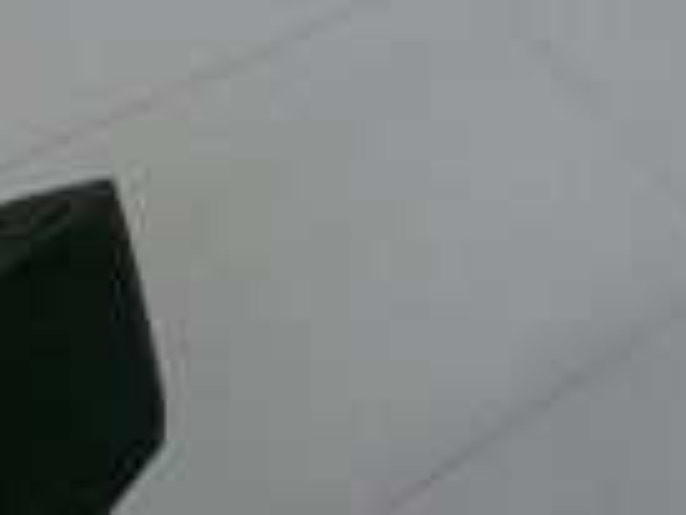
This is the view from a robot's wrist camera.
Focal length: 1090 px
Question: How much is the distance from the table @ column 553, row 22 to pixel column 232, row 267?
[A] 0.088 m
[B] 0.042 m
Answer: A

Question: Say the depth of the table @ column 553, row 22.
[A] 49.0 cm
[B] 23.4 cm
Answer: B

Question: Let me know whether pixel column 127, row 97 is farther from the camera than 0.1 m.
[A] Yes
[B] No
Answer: A

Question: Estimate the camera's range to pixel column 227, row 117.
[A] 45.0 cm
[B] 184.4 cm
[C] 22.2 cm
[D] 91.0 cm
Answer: C

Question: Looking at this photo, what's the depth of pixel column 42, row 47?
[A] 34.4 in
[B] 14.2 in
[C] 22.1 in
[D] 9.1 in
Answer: D

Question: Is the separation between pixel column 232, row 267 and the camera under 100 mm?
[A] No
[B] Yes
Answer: A

